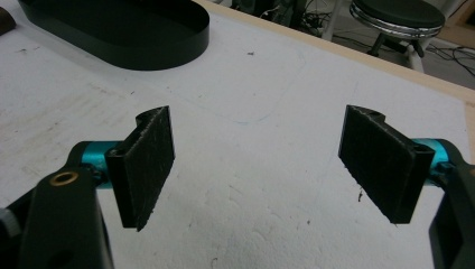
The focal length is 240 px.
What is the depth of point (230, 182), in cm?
19.5
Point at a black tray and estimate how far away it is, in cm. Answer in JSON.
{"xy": [147, 35], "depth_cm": 33.9}
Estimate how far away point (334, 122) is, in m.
0.25
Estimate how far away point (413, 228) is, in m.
0.18
